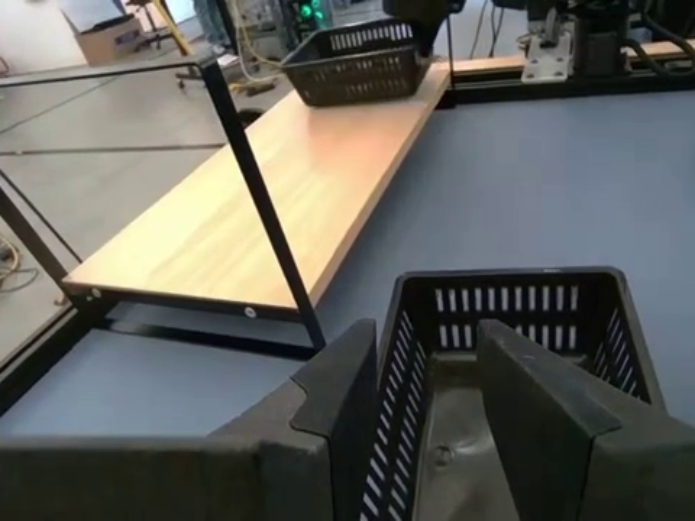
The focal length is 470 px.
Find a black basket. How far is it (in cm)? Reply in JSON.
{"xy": [355, 64], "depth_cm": 47.0}
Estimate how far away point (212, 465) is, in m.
0.04
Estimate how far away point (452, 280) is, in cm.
24.7
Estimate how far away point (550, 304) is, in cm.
24.2
